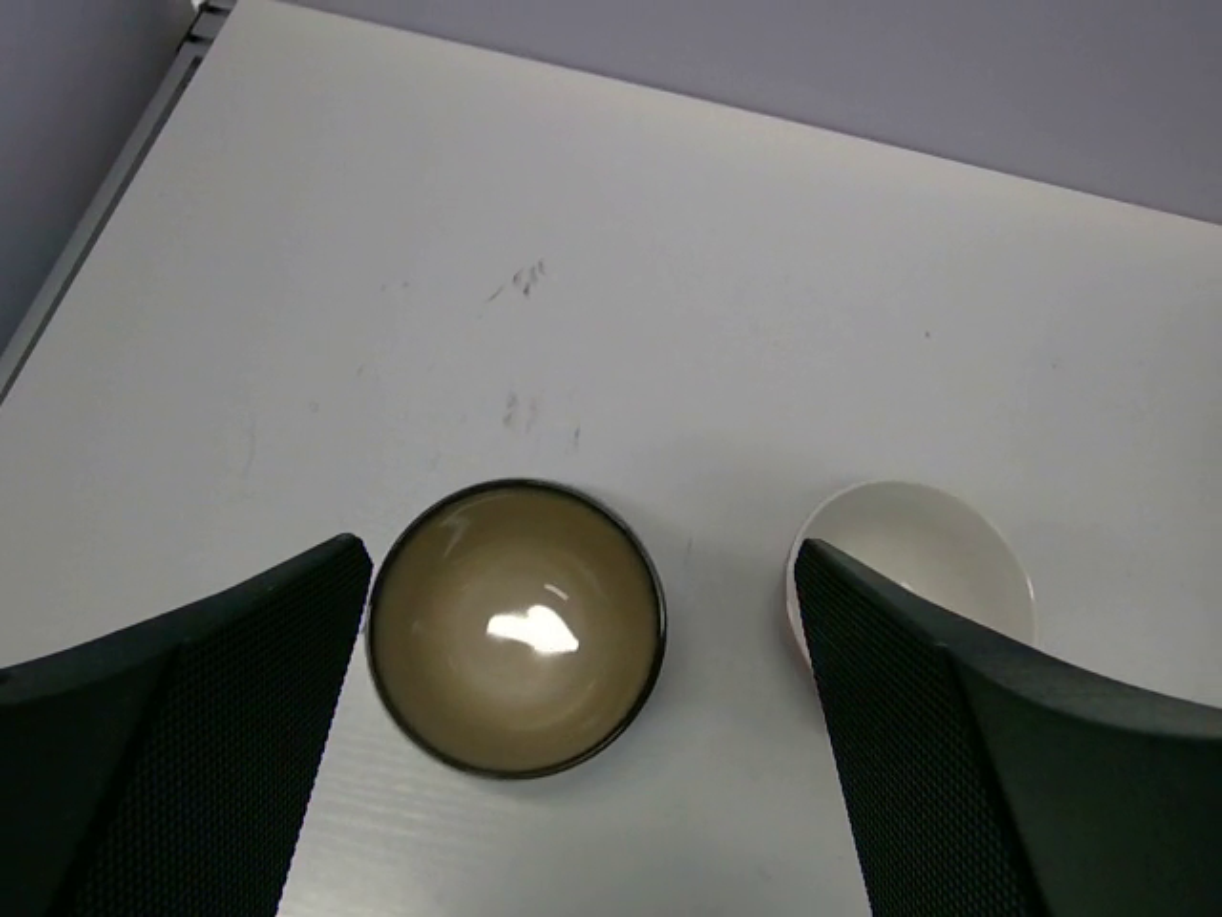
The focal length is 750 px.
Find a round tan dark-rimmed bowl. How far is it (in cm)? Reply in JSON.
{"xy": [516, 639], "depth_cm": 35.5}
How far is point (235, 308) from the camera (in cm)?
42.4
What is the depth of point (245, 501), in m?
0.384
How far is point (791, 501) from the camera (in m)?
0.408
